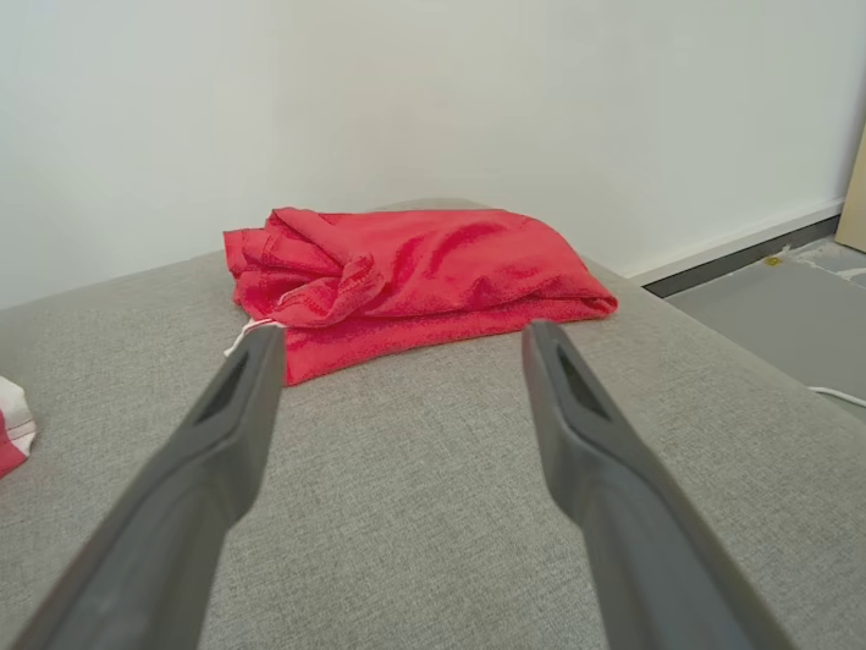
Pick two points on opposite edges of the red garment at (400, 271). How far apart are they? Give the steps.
True span ≈ 19.6 cm
Edge pixels: (243, 306), (560, 237)
Apparent span = √((560 − 243)² + (306 − 237)²) = 324 px
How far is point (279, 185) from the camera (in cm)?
61.4
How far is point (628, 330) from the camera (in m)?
0.322
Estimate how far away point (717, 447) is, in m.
0.245
